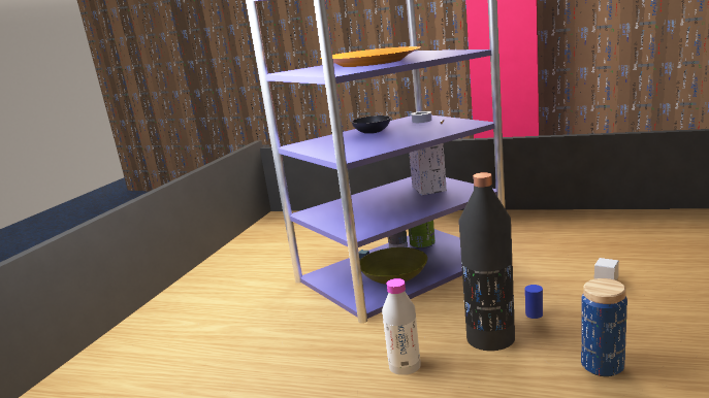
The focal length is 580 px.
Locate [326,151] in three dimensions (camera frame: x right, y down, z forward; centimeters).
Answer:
(-5.6, -9.8, 119.9)

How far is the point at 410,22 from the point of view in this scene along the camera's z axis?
1.422 metres

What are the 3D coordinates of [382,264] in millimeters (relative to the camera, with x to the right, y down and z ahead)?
(67, 155, 1359)

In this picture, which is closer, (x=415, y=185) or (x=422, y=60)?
(x=422, y=60)

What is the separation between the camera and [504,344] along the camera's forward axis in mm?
1002

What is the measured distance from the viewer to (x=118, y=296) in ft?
4.266

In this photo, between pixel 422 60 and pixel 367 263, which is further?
pixel 367 263

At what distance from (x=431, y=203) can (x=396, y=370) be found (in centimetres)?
43.4

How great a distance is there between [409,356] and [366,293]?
0.306 metres

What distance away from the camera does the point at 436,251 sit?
1.427 m

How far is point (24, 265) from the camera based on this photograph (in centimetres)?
108.9

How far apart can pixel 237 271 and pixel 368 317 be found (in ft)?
1.508

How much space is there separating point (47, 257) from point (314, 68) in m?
0.641

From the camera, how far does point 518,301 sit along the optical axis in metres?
1.157

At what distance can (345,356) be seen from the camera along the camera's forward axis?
1.052 metres

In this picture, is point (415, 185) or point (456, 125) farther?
point (415, 185)

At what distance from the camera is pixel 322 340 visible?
1.115 m

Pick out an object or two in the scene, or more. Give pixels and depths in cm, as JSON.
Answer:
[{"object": "plate", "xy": [373, 59], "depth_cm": 114.6}, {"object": "cylinder", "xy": [534, 301], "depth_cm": 107.5}, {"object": "bowl", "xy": [372, 127], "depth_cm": 129.4}, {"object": "box", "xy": [428, 170], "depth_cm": 133.9}]
